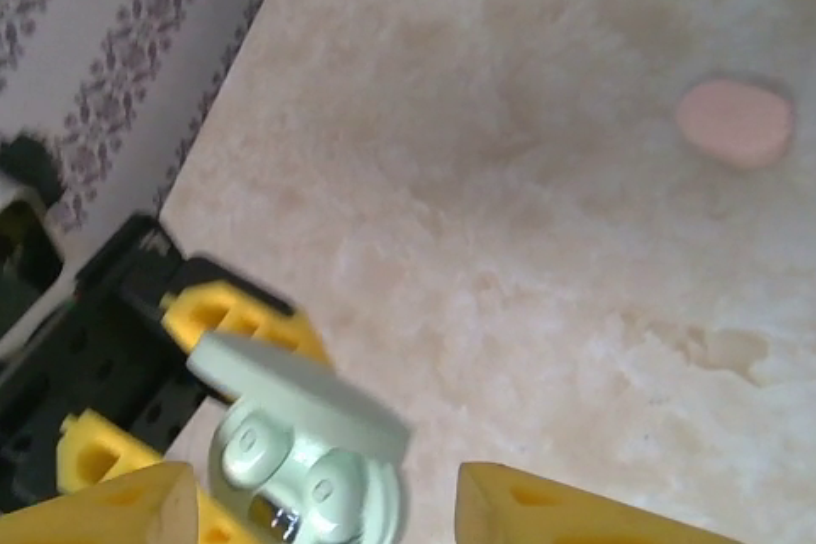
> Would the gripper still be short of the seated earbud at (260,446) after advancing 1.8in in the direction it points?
yes
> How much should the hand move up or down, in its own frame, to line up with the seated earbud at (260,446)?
down by 2.0in
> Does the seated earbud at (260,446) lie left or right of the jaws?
left
